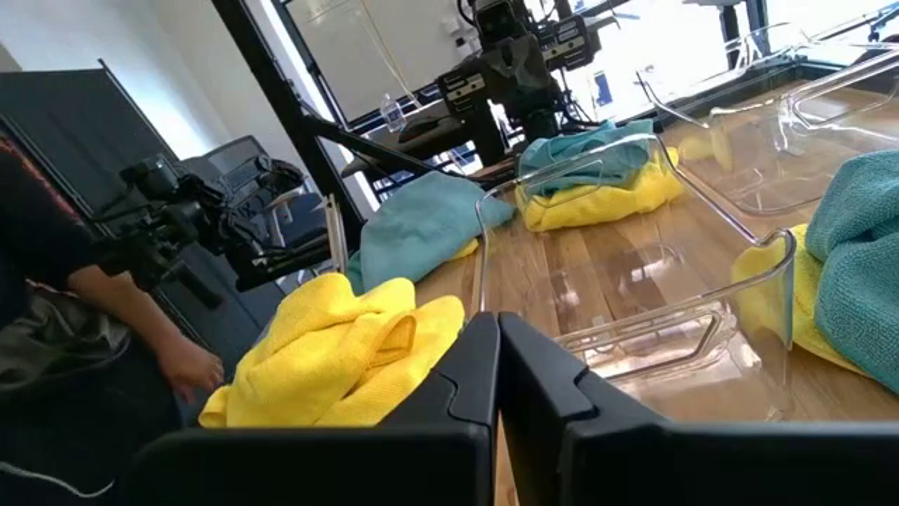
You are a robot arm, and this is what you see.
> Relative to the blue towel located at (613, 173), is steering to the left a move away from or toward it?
away from
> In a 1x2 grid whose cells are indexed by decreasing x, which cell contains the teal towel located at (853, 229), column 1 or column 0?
column 0
